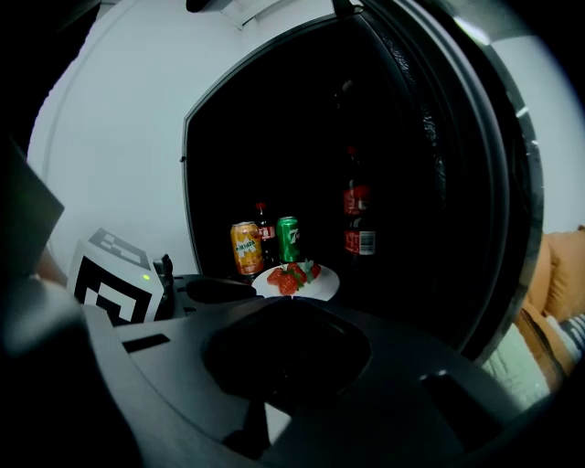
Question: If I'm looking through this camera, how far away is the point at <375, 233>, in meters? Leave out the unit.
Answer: 0.163

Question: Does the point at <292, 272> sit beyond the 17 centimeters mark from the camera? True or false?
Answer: true

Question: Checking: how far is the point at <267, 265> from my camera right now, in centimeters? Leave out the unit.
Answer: 33.9

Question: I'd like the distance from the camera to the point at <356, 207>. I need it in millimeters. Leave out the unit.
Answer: 192

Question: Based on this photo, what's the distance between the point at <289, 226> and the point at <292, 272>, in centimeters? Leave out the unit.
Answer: 13.6

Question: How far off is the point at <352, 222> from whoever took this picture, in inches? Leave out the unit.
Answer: 7.3

